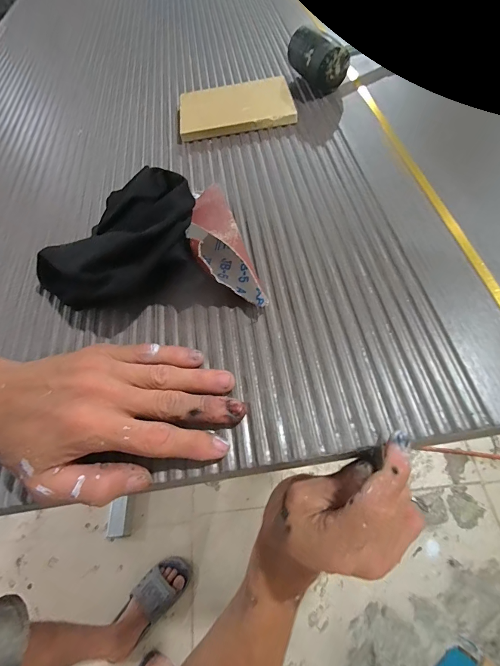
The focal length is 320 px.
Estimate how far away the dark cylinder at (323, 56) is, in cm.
40.0
